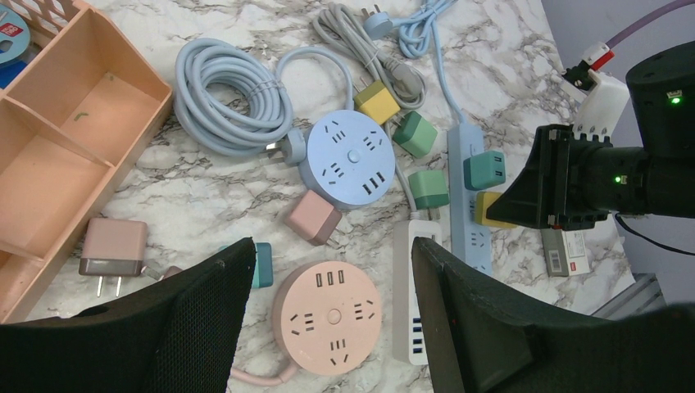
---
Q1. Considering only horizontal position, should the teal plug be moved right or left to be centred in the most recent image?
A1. left

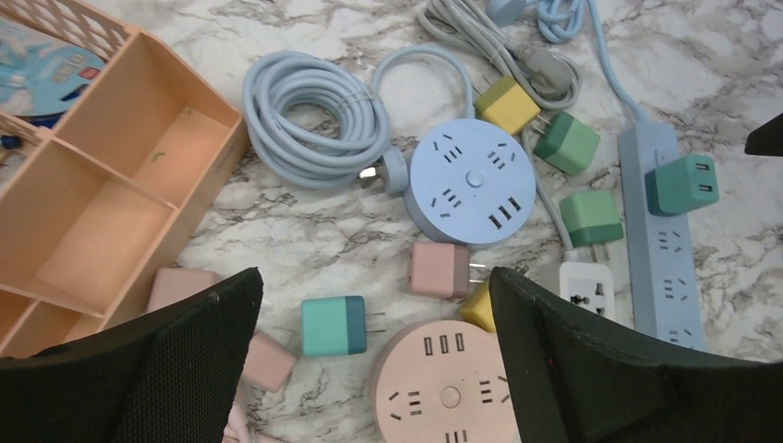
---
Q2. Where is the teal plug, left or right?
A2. right

